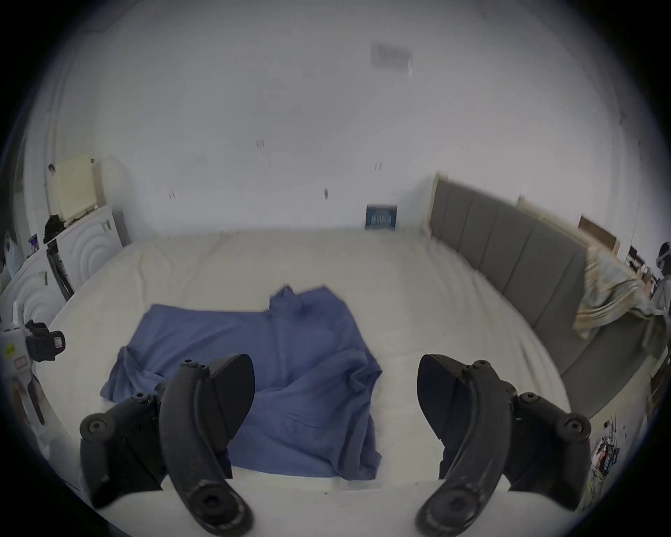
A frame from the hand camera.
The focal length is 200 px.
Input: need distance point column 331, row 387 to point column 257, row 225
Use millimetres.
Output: 982
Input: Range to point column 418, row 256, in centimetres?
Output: 76.0
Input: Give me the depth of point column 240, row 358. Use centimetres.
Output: 9.4
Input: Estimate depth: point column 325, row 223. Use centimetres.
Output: 108.8
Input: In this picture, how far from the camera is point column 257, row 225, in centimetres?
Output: 107.0
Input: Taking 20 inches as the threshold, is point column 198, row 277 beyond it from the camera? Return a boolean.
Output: true
